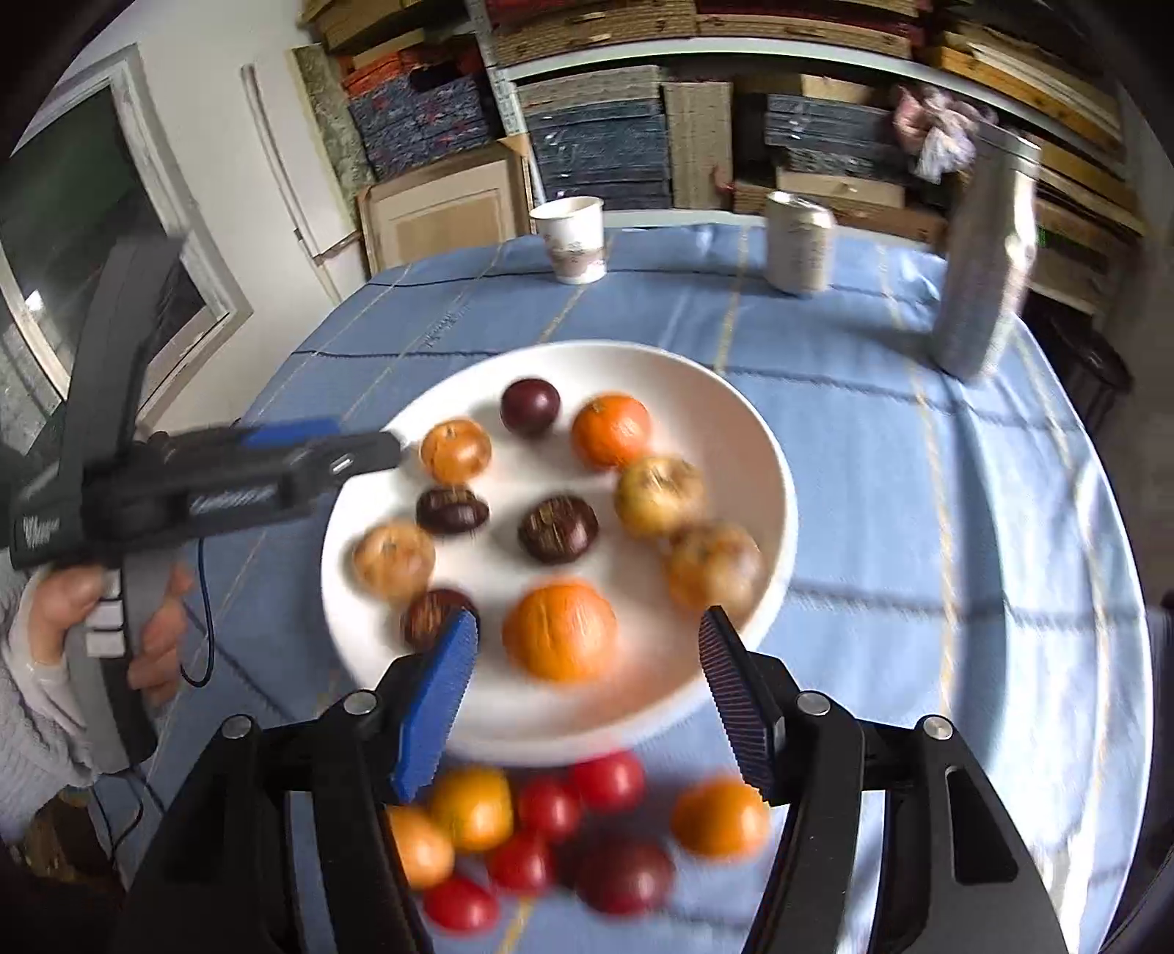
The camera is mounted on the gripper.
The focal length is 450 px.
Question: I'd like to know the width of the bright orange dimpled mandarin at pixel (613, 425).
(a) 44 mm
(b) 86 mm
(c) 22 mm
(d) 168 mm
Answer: (a)

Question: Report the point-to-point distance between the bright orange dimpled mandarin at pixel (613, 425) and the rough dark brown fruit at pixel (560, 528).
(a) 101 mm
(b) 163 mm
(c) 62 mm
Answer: (c)

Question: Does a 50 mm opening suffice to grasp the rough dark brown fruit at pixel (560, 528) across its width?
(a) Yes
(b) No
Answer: (a)

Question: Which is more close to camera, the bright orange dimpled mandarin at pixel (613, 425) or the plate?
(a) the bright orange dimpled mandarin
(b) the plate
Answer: (b)

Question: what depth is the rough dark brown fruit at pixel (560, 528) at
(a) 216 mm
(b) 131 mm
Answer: (a)

